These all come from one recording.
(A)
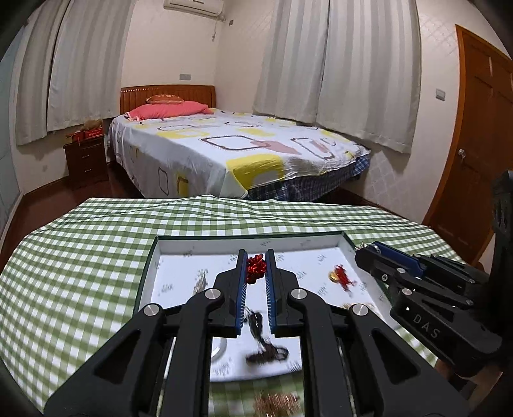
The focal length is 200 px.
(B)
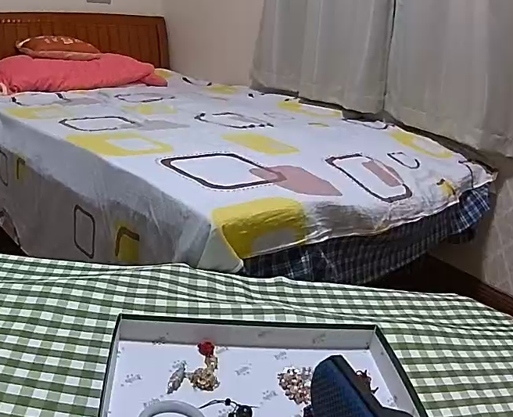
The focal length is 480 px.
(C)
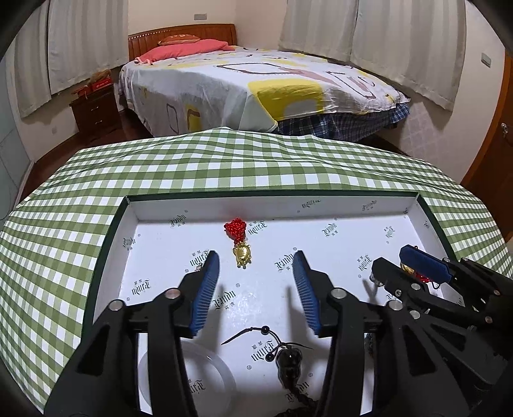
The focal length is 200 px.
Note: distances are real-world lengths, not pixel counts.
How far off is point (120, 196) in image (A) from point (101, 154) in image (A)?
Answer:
58.8 centimetres.
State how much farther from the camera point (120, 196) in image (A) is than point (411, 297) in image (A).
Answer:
128.5 centimetres.
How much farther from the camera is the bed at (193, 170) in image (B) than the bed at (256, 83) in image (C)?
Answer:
66.9 centimetres.
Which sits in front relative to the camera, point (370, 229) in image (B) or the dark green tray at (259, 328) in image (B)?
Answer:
The dark green tray at (259, 328) in image (B).
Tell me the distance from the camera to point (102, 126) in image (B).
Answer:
134.1 centimetres.
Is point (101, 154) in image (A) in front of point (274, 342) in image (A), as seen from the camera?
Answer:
No.
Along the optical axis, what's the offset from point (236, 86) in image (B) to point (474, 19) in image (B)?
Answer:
-109.2 centimetres.
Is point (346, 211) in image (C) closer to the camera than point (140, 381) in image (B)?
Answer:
Yes.
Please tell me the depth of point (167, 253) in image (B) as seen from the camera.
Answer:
85.0 centimetres.
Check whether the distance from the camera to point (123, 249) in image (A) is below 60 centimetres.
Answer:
Yes.
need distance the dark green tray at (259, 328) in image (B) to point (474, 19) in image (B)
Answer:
159.8 centimetres.
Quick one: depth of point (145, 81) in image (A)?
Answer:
173.8 centimetres.
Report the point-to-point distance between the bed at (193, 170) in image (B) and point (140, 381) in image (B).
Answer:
58.4 centimetres.
